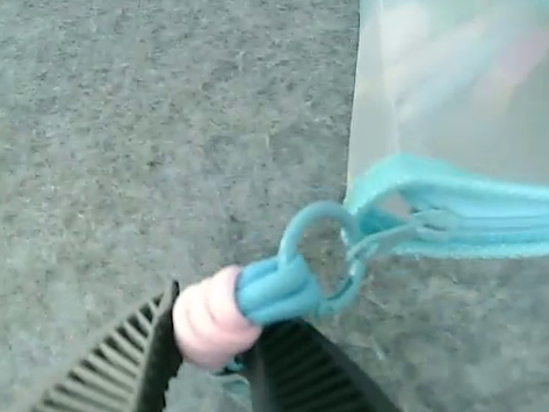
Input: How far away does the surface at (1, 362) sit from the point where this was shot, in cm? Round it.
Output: Looks like 18cm.
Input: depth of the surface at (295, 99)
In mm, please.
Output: It's roughly 228mm from the lens.
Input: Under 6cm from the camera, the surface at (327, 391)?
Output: no
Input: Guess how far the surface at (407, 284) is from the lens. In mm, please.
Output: Roughly 201mm from the viewpoint.
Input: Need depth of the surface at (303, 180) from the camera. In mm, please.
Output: The surface at (303, 180) sits about 212mm away.
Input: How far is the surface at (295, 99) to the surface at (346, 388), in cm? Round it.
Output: The distance is about 16cm.
